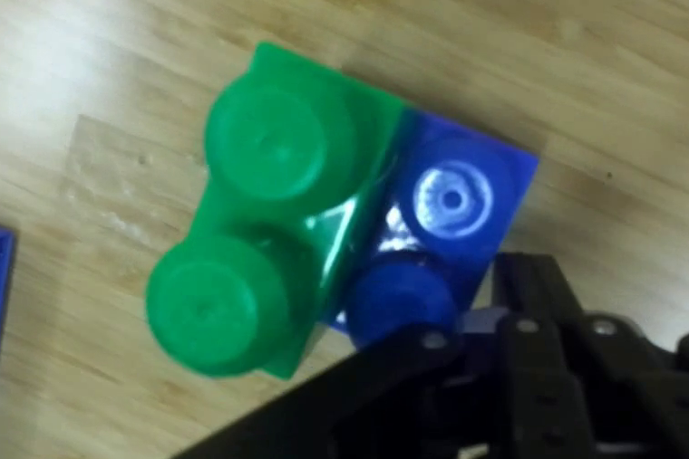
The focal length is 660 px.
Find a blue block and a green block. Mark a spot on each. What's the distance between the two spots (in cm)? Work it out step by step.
Blue block: pixel (460, 177), depth ≈ 14.7 cm
Green block: pixel (303, 126), depth ≈ 11.9 cm
Difference across the image ≈ 3.1 cm
Depth difference = 14.7 − 11.9 = 2.8 cm
Total distance = √(difference across the image² + depth difference²) = √(3.1² + 2.8²) = 4.2 cm
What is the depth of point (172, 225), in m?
0.218
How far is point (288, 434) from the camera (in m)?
0.094
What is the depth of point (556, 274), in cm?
15.5
